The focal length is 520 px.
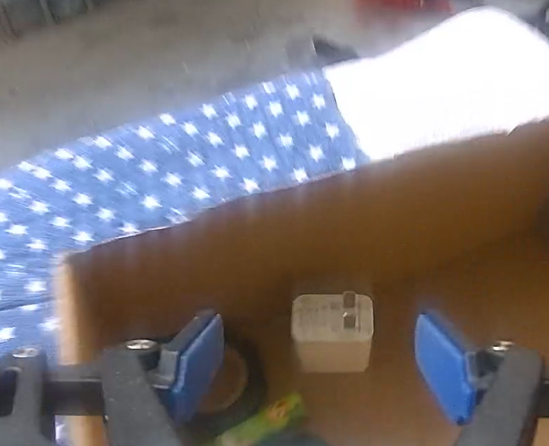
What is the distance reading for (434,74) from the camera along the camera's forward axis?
495mm

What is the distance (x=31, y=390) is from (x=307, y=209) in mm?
206

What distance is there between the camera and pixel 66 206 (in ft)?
1.349

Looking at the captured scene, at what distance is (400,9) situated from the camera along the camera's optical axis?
1487 mm

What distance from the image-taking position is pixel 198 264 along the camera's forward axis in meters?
0.284

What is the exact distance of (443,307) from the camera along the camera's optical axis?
12.95 inches

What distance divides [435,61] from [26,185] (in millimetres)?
421

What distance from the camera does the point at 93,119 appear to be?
126.6cm

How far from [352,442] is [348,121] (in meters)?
0.279

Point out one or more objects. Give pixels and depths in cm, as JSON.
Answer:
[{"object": "black tape roll", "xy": [238, 377], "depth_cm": 30.0}, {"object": "brown cardboard box", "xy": [455, 199], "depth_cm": 30.3}, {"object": "white wall charger", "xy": [332, 331], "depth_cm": 28.0}, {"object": "green packet", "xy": [262, 429], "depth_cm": 27.8}]

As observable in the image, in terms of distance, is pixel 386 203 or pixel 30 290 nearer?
pixel 386 203

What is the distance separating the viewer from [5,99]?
1.360 meters

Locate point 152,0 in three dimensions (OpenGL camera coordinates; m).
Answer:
(-0.421, 0.740, -1.612)

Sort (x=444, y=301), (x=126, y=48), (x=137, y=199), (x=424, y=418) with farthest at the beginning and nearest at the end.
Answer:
(x=126, y=48), (x=137, y=199), (x=444, y=301), (x=424, y=418)

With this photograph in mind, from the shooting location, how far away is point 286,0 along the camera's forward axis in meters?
1.553

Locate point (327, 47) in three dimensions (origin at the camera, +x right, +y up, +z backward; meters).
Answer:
(0.141, 0.478, -1.366)

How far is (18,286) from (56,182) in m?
0.105

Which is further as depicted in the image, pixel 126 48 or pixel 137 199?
pixel 126 48
